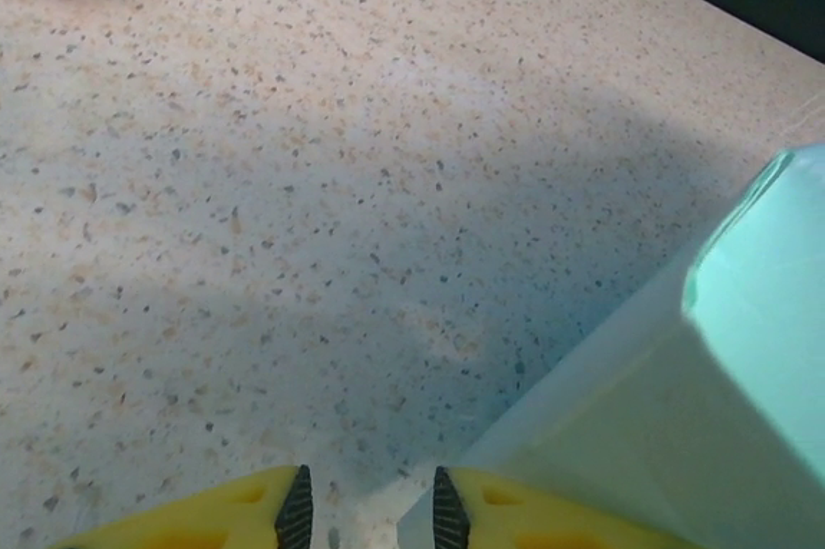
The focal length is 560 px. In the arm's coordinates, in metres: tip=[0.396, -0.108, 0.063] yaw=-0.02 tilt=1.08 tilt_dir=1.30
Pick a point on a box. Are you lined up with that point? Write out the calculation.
Box: pixel (653, 406)
Going straight down, the gripper lands at: (283, 537)
Gap right in the picture ≈ 0.016 m
Gap up in the picture ≈ 0.003 m
Picture right, in the arm's axes = (cos(yaw), sin(yaw)) = (cos(-0.02), sin(-0.02)) = (1.000, -0.020)
Picture up, in the arm's axes = (-sin(yaw), cos(yaw)) = (0.020, 1.000)
Move = gap right × picture right + gap up × picture up = 0.016 × (1.000, -0.020) + 0.003 × (0.020, 1.000) = (0.016, 0.003) m
Goal = tip + move = (0.396, -0.108) + (0.016, 0.003) = (0.412, -0.105) m
Length of the move = √(0.016² + 0.003²) = 0.016 m
Lined up (within 0.02 m)? 0.016 < 0.02, so yes
